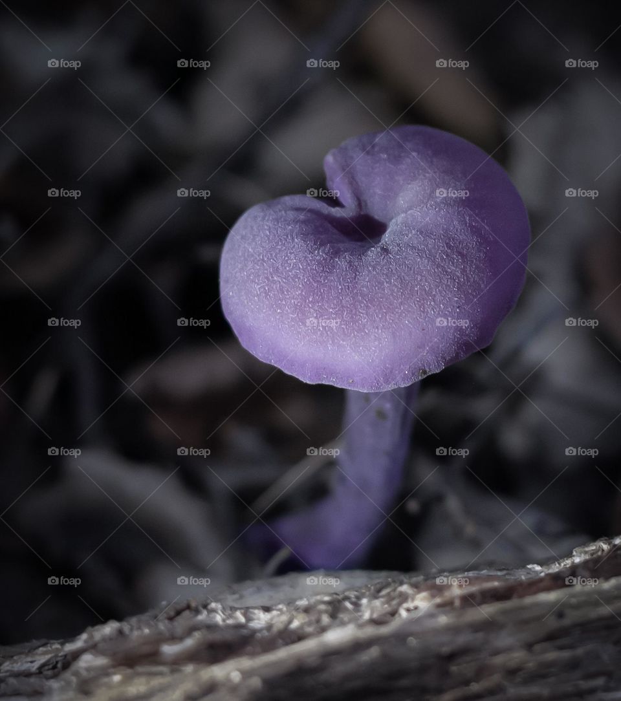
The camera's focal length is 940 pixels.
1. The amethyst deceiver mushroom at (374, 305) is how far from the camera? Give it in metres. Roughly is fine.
0.08 m
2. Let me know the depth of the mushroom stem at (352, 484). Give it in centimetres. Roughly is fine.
11 cm
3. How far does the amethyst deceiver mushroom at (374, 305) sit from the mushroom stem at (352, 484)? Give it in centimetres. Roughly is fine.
3 cm
